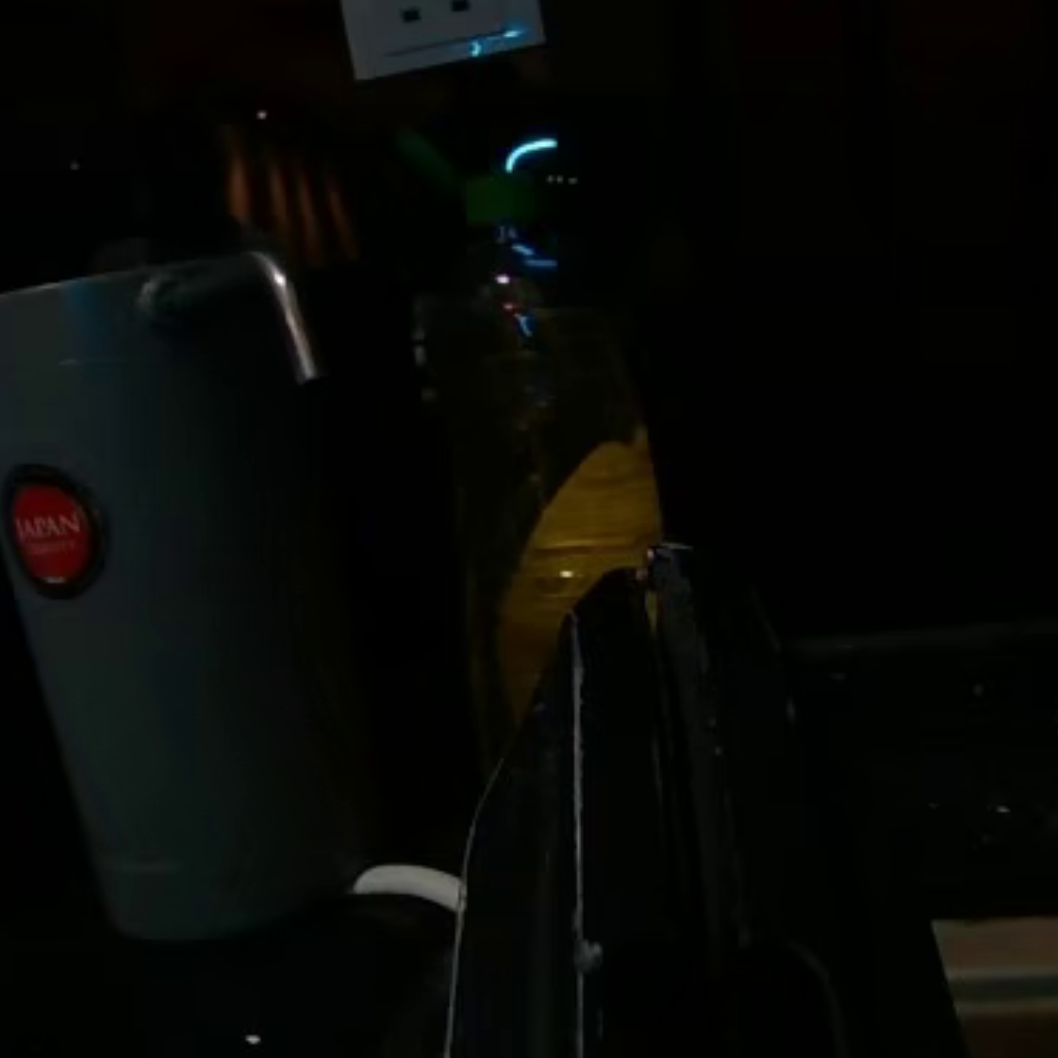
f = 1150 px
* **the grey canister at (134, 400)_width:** 11 centimetres.
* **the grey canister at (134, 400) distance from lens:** 38 centimetres.
